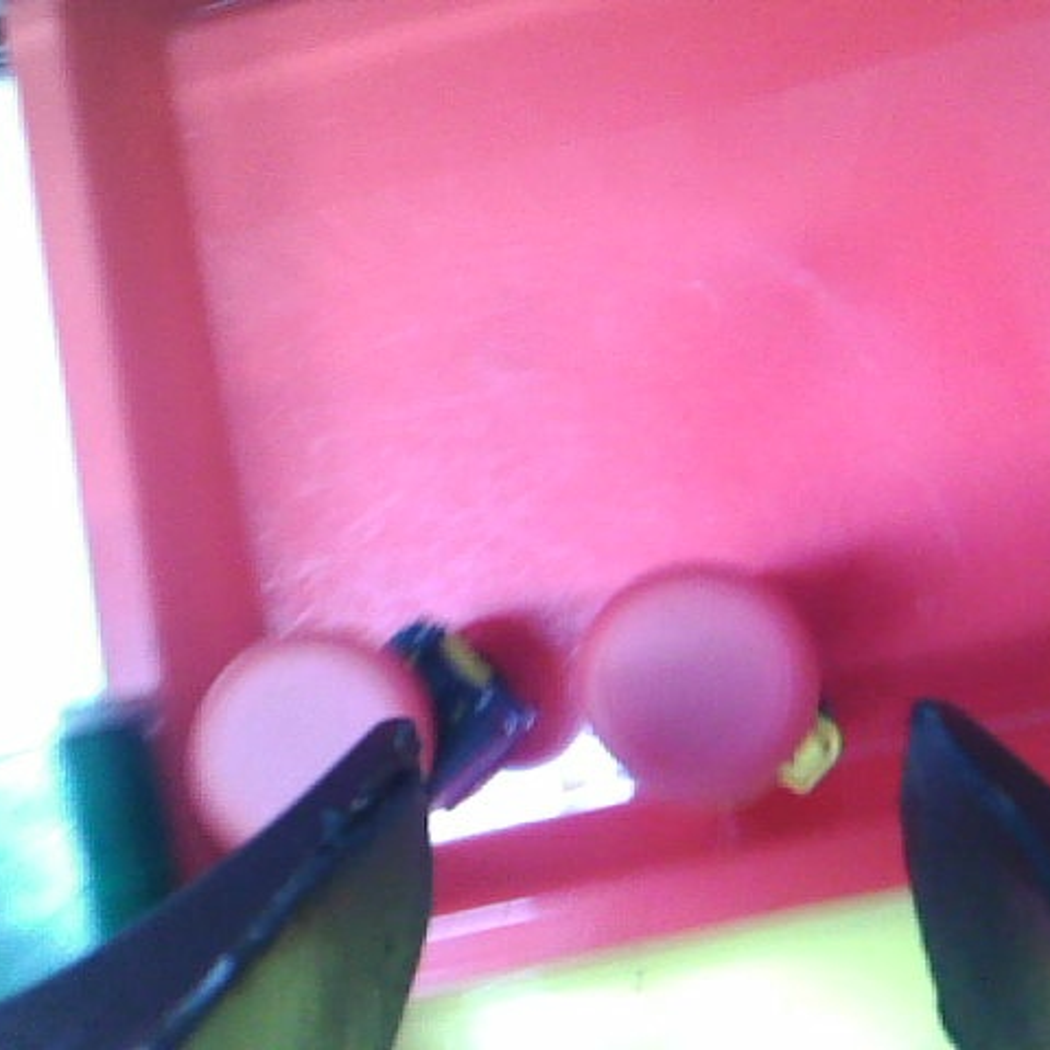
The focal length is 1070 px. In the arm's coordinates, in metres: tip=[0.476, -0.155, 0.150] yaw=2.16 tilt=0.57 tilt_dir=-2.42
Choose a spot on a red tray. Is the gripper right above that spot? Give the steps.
Red tray: at (939, 316)
Going straight down, the gripper lands at: (713, 775)
Error right in the picture ≈ 0.051 m
Error up in the picture ≈ 0.100 m
Picture right, in the arm's axes = (cos(yaw), sin(yaw)) = (cos(2.16), sin(2.16)) = (-0.556, 0.831)
Picture up, in the arm's axes = (-sin(yaw), cos(yaw)) = (-0.831, -0.556)
Move = error right × picture right + error up × picture up = 0.051 × (-0.556, 0.831) + 0.100 × (-0.831, -0.556) = (-0.111, -0.013) m
Target = tip + move = (0.476, -0.155) + (-0.111, -0.013) = (0.365, -0.168) m
Length of the move = √((-0.111)² + (-0.013)²) = 0.112 m
Lined up (within 0.02 m)? 0.112 ≥ 0.02, so no
